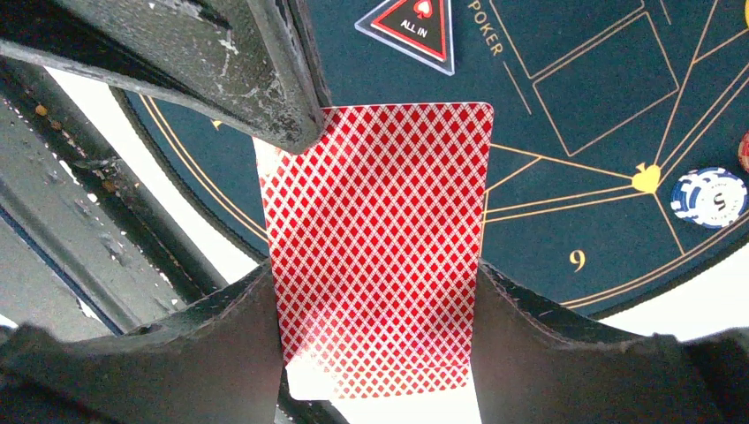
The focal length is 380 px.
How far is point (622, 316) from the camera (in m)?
0.305
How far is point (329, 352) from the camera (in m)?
0.049
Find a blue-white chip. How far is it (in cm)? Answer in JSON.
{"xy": [708, 194], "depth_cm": 26.9}
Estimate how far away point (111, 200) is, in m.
0.281
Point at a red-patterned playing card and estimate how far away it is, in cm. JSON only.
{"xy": [373, 203], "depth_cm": 10.8}
